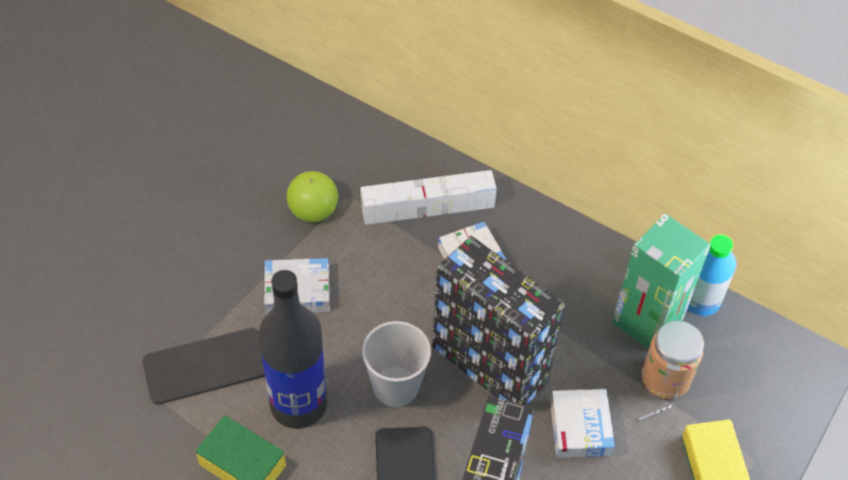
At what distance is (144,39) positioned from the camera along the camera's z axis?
2096 mm

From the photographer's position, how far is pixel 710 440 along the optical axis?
167.9 centimetres

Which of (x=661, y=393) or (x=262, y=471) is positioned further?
(x=661, y=393)

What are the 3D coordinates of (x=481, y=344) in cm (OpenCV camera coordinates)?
(7.4, 13.4, 167.0)

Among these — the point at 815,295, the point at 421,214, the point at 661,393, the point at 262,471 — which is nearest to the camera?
the point at 262,471

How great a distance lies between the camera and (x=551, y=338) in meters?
1.636

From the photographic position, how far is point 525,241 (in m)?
1.890

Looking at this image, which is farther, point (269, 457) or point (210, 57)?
point (210, 57)

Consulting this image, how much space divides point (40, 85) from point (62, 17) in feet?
0.484

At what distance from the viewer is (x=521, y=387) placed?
1.667 meters

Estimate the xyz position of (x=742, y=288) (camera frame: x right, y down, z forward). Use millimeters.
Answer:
(526, 80, 2145)

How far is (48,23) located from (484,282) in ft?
3.091

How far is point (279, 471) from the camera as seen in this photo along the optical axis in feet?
5.460

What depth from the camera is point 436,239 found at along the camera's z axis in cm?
188.8

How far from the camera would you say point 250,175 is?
1.945 m

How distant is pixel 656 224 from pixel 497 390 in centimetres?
30.3

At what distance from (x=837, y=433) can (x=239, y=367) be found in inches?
58.84

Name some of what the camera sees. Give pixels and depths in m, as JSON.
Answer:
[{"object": "bottle", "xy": [293, 356], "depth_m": 1.554}, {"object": "box", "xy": [308, 282], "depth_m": 1.804}]
